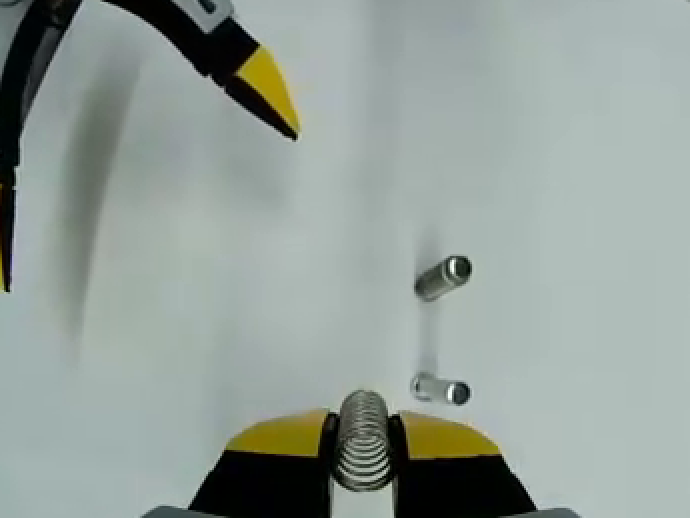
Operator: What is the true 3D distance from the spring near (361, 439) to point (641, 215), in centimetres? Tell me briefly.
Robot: roughly 31.0 centimetres
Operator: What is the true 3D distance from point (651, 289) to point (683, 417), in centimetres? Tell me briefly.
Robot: roughly 11.6 centimetres
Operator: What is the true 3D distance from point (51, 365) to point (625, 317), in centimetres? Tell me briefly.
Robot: roughly 39.5 centimetres
